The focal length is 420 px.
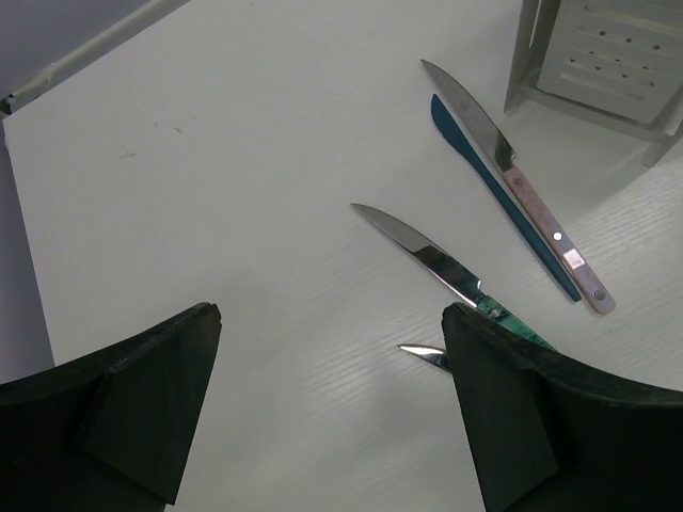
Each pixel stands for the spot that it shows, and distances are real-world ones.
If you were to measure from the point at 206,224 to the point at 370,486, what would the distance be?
240 mm

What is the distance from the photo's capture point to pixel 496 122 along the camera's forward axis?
1.028 ft

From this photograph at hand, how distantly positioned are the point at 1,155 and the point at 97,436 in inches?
20.44

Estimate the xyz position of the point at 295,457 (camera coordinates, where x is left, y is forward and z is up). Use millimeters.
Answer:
(35, 292, -137)

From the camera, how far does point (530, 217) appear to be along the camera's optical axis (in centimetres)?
28.8

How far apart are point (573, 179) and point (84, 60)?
509 millimetres

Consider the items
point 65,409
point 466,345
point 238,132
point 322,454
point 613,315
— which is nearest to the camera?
point 65,409

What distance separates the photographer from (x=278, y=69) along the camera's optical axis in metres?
0.375

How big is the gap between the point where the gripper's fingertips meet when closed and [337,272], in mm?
167

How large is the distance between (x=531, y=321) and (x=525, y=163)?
0.114 meters

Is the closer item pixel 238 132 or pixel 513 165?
pixel 513 165

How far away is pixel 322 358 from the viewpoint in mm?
304

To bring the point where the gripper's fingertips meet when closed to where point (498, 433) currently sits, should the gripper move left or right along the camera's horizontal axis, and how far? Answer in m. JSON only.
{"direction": "right", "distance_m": 0.042}

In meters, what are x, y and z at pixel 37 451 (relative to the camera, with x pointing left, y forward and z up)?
(0.047, 0.064, -0.029)

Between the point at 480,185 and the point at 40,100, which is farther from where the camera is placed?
the point at 40,100

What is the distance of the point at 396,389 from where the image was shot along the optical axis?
0.286 metres

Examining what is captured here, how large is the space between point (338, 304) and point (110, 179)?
25.8 cm

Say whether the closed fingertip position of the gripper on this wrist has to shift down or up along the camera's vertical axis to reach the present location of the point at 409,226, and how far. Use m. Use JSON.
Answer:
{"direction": "up", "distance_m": 0.042}

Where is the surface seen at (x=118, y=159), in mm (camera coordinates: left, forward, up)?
(216, 397, 98)

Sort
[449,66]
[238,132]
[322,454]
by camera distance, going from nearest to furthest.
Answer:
1. [322,454]
2. [449,66]
3. [238,132]

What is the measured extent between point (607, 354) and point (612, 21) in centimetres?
19.0

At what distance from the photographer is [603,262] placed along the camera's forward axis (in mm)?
273

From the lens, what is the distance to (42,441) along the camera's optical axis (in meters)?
0.064

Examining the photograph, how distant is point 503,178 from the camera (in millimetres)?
299

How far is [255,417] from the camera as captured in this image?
12.03 inches

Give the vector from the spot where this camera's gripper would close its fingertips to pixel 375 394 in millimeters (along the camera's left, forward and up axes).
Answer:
(-27, 139, -75)

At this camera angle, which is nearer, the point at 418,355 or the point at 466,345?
the point at 466,345
